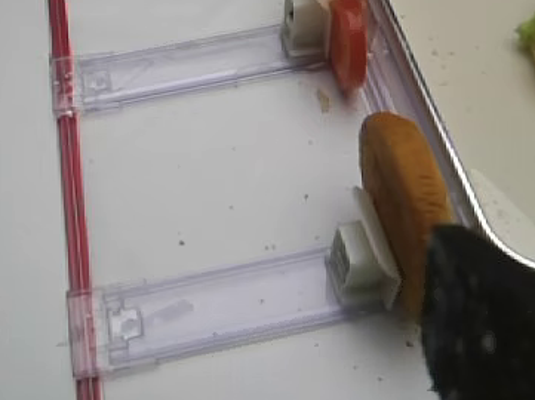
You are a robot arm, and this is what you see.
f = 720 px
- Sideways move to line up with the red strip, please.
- left by 6.7 centimetres
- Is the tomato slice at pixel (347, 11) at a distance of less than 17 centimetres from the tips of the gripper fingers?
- no
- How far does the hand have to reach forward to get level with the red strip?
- 23.7 centimetres
